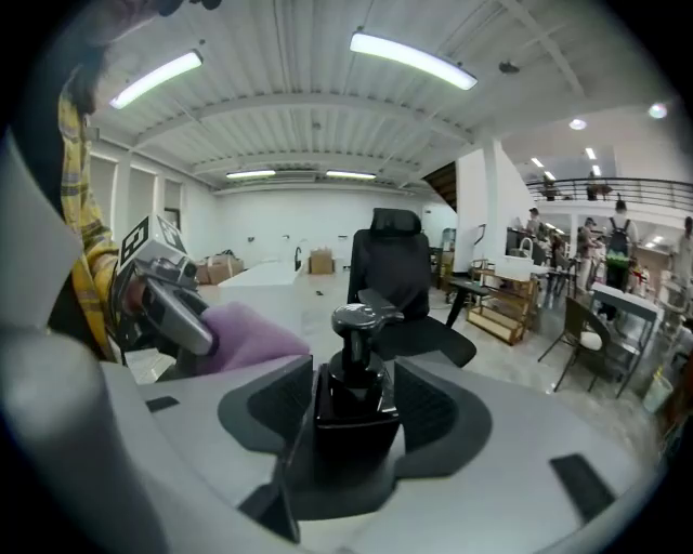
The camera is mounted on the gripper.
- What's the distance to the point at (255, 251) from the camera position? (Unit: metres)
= 4.83
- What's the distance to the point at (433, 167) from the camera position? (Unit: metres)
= 3.02
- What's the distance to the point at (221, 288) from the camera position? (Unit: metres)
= 1.29
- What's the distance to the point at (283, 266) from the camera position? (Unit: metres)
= 2.23
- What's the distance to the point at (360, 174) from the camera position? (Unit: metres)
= 3.58
